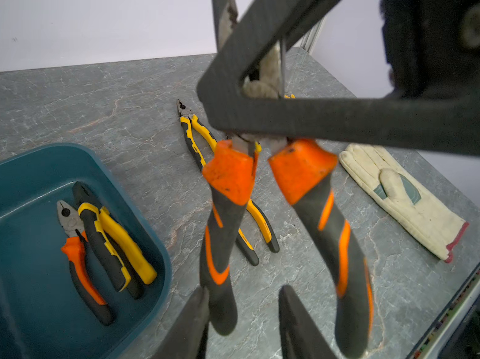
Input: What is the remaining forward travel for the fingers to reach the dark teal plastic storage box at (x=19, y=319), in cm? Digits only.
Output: 7.0
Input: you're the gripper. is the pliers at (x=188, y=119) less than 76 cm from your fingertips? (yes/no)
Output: yes
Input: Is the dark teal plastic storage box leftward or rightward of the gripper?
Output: left
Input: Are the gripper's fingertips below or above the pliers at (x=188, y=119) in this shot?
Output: below
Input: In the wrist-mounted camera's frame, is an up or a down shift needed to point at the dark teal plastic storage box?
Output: down
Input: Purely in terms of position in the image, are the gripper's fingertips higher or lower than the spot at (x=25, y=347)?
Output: higher
